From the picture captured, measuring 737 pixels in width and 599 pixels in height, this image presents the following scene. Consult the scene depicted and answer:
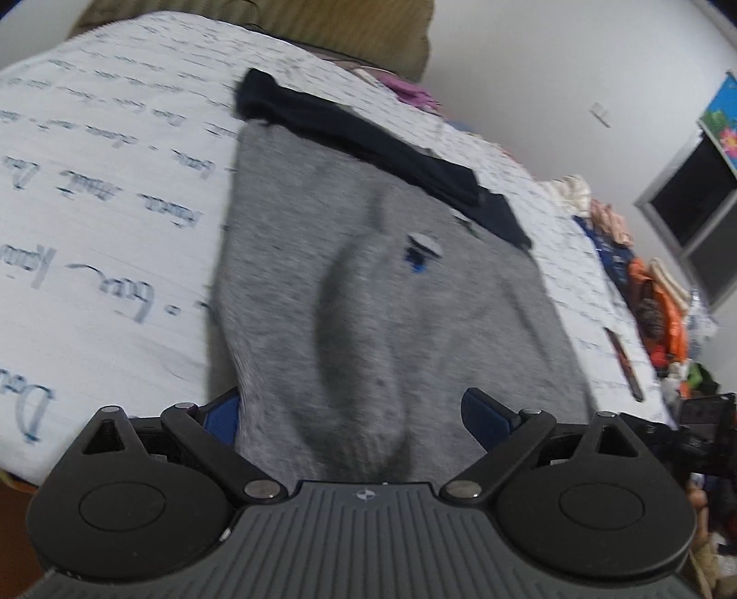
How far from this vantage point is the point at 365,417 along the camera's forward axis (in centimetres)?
14.3

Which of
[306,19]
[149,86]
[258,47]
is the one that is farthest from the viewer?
[306,19]

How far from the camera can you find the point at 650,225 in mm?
1693

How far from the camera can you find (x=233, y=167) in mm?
240

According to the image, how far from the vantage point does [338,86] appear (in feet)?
1.947

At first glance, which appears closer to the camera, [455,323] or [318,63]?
[455,323]

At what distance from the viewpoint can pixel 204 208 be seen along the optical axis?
7.77 inches

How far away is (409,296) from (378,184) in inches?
6.01

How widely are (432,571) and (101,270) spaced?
178 mm

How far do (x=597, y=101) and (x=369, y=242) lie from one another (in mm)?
2373

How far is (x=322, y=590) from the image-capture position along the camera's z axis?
0.123ft

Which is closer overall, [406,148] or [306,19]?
[406,148]

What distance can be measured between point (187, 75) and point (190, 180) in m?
0.243

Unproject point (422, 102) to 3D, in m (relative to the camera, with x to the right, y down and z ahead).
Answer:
(0.207, -0.743, 1.065)

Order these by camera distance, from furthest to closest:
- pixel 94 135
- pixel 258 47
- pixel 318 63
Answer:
1. pixel 318 63
2. pixel 258 47
3. pixel 94 135

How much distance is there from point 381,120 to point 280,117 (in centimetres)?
30.7

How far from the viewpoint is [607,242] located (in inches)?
41.96

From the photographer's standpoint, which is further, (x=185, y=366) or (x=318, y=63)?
(x=318, y=63)

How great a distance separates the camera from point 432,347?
0.723ft

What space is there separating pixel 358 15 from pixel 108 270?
1.586 meters

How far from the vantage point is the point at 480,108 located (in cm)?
194.2

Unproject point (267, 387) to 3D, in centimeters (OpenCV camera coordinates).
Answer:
(-4.3, 3.4, 14.4)

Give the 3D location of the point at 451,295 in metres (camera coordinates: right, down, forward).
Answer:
(0.072, -0.011, 0.279)
